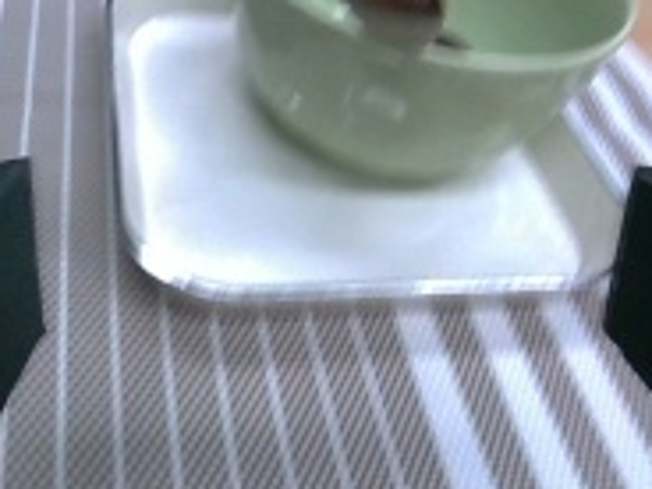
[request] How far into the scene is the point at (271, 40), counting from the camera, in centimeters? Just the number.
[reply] 20.7
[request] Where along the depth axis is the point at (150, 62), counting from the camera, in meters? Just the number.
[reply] 0.264
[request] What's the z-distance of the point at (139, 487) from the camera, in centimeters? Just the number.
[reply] 17.2
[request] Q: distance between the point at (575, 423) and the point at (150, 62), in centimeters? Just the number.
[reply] 17.6
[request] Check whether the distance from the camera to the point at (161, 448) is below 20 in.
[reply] yes
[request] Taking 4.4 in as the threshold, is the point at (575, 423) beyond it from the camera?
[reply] yes
